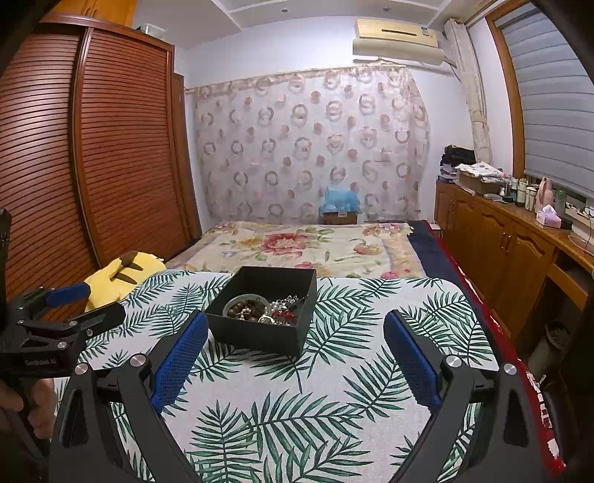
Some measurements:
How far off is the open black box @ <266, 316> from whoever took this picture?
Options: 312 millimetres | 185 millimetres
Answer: 312 millimetres
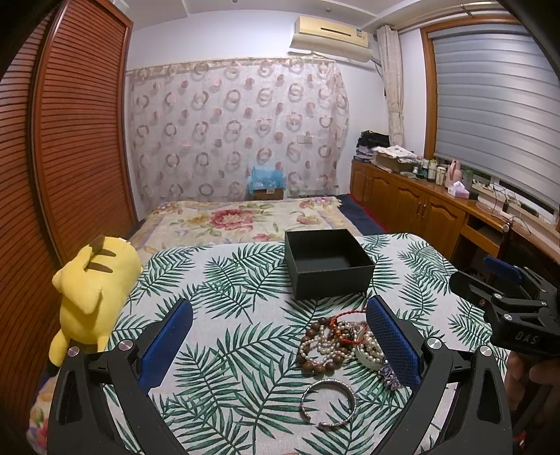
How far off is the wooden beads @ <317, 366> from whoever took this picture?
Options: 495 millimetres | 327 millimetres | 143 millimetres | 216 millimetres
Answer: 216 millimetres
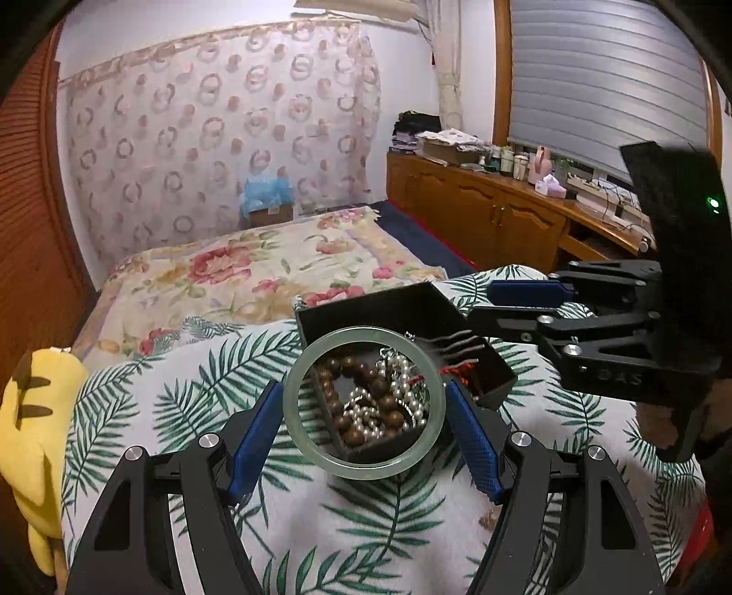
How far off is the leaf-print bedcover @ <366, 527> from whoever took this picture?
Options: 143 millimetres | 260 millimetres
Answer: 143 millimetres
